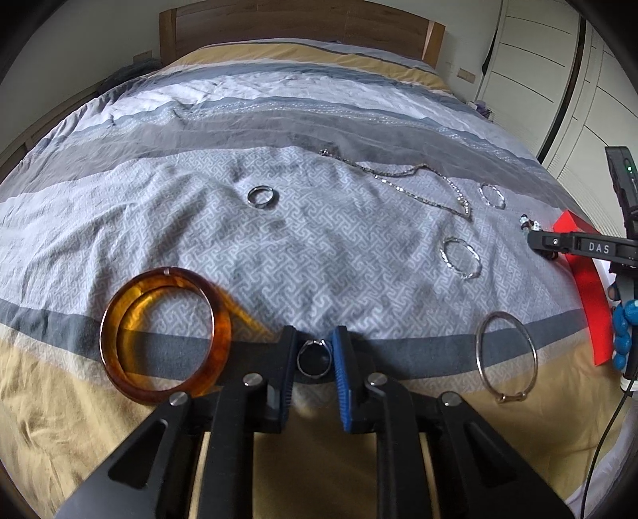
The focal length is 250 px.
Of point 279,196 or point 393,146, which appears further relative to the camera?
point 393,146

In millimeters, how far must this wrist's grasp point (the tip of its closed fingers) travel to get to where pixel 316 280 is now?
29

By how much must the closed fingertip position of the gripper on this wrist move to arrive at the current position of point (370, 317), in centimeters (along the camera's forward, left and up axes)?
(-0.7, -2.9, 1.0)

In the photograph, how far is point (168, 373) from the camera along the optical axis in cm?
9.3

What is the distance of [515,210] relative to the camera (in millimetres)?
222

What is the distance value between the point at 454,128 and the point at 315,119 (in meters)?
0.34

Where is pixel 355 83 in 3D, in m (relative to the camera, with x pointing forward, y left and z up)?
(0.547, -0.114, 0.528)

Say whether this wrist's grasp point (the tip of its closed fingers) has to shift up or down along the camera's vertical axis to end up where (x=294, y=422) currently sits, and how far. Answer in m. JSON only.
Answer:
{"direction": "down", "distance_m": 0.030}

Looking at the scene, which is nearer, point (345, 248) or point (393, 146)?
point (345, 248)

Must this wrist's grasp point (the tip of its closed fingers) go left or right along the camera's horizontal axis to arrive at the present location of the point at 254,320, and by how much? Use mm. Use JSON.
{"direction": "left", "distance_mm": 29}

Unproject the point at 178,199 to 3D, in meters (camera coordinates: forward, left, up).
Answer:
(0.156, 0.102, 0.051)

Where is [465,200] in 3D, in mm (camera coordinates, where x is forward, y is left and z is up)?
(211, -154, 71)

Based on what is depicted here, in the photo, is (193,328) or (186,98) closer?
(193,328)

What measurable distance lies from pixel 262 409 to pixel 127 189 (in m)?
0.21

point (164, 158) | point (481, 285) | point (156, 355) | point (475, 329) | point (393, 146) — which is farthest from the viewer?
point (393, 146)

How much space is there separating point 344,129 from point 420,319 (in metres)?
0.26

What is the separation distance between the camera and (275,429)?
6.3cm

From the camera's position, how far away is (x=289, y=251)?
0.14 meters

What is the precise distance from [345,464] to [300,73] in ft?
2.75

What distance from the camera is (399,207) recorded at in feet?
0.61

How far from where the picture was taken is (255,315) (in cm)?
11.6

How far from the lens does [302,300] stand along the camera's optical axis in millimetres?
124

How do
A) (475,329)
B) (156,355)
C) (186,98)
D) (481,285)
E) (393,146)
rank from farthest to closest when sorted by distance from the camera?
1. (186,98)
2. (393,146)
3. (481,285)
4. (475,329)
5. (156,355)

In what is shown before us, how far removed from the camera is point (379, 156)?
9.16 inches

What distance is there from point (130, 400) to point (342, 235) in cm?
15.7

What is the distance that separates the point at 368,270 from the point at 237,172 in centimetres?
13.6

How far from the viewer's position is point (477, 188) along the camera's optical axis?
0.762 ft
